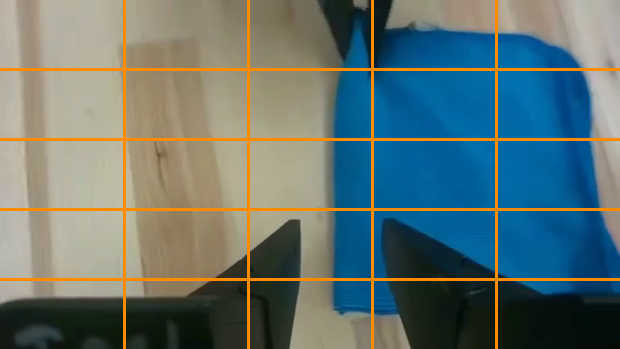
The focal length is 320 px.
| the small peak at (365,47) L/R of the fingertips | right |
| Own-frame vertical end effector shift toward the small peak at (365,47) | up |
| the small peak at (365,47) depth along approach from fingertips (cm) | 7.9 |
